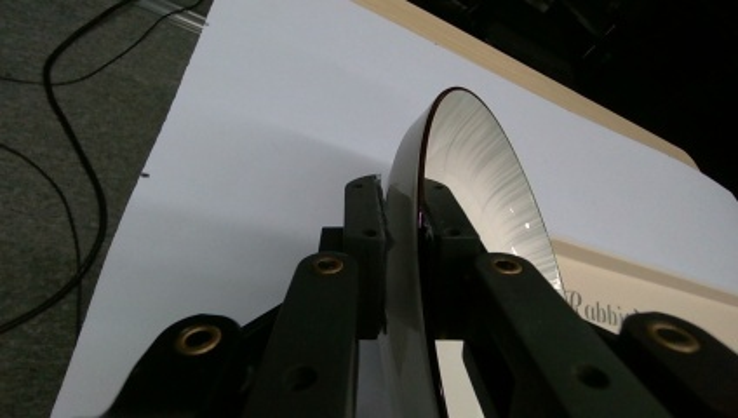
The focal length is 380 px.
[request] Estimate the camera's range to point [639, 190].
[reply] 44.2cm
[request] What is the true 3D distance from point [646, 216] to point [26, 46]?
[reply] 127.9cm
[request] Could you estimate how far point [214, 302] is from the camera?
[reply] 17.0cm
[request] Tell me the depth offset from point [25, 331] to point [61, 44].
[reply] 28.0cm
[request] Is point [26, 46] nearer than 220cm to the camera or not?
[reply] Yes
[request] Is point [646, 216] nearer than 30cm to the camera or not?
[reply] No
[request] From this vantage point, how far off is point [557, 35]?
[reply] 131.9cm
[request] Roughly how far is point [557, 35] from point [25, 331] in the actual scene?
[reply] 164.7cm
